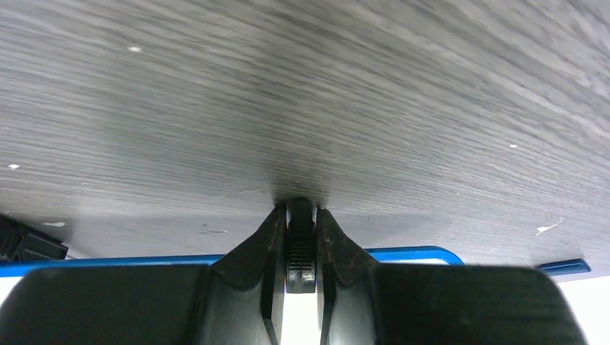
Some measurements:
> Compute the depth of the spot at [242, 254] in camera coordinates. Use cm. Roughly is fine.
It's roughly 8 cm from the lens.
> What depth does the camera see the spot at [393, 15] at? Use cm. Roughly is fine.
Roughly 6 cm from the viewpoint.
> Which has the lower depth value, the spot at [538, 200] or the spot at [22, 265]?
Pretty sure it's the spot at [22, 265].
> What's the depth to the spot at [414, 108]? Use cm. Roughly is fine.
It's roughly 9 cm from the lens.
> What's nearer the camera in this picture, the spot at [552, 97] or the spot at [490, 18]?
The spot at [490, 18] is the nearer one.
